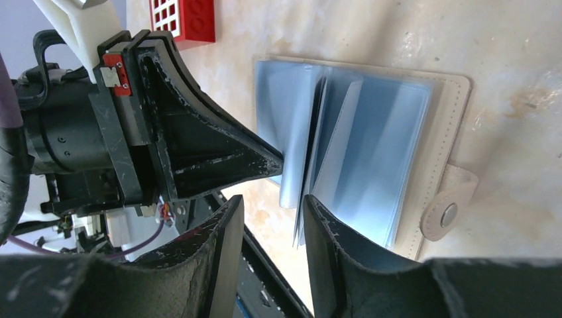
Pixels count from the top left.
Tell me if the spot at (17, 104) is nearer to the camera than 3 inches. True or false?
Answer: False.
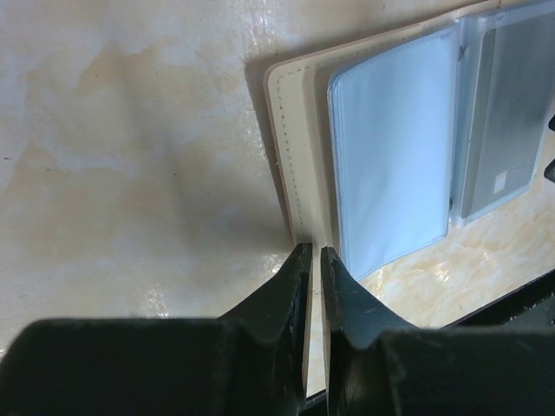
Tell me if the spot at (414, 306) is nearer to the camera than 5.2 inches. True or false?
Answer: False.
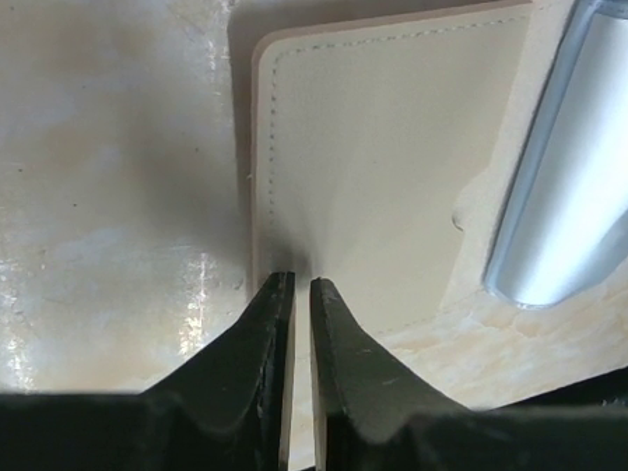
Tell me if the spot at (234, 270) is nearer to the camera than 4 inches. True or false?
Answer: False.
